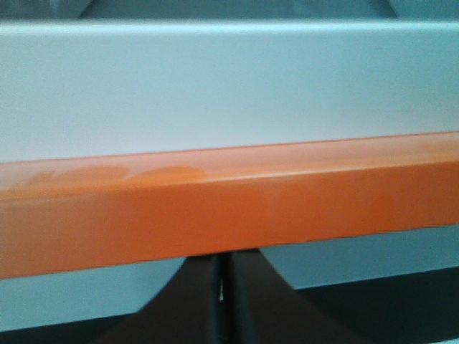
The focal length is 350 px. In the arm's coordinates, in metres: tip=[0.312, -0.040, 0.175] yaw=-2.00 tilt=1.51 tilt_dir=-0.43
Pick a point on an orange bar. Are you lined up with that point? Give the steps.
Orange bar: pixel (229, 214)
Spot straight below the gripper: (222, 246)
Gap right in the picture ≈ 0.001 m
Gap up in the picture ≈ -0.022 m (measured in the arm's xy plane; from this camera angle, the point appears above the landing spot)
Picture right, in the arm's axes = (cos(yaw), sin(yaw)) = (cos(-2.00), sin(-2.00)) = (-0.416, -0.909)
Picture up, in the arm's axes = (-sin(yaw), cos(yaw)) = (0.909, -0.416)
Move = gap right · picture right + gap up · picture up = 0.001 · (-0.416, -0.909) + (-0.022) · (0.909, -0.416) = (-0.020, 0.008) m
Target = tip + move = (0.312, -0.040) + (-0.020, 0.008) = (0.292, -0.032) m
Length of the move = √((-0.020)² + 0.008²) = 0.022 m
Lined up (within 0.02 m)? 0.022 ≥ 0.02, so no
